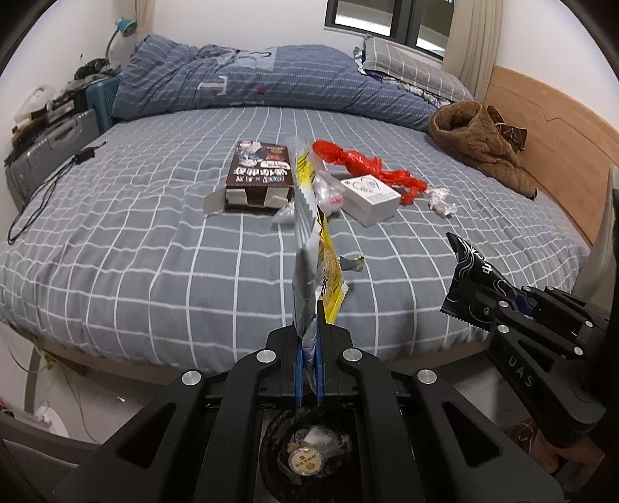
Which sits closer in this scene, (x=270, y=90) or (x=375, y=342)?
(x=375, y=342)

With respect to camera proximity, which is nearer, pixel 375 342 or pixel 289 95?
pixel 375 342

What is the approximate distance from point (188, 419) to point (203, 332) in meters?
0.180

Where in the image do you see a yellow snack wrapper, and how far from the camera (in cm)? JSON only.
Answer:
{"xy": [312, 248], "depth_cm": 7.7}

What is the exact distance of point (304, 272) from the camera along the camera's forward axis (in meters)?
0.078

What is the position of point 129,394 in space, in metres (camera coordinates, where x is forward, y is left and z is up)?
(0.499, 0.565, -0.447)

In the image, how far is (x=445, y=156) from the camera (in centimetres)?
69.4

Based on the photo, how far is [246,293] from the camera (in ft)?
0.752

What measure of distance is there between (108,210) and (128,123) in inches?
30.68

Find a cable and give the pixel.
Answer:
(84, 155)

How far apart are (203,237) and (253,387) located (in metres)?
0.237

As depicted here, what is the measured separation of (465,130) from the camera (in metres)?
0.616

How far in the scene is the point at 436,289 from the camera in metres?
0.256

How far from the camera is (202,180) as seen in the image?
371 millimetres

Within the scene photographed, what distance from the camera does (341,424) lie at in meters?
0.494

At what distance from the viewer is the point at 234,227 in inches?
11.40

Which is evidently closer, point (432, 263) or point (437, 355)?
point (432, 263)

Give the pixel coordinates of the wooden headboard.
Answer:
(542, 128)

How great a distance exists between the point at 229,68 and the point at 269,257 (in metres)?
0.926

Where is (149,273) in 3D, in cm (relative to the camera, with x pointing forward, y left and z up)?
(22.3, 17.6, -2.2)

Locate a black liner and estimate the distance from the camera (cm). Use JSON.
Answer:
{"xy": [271, 453], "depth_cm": 32.0}
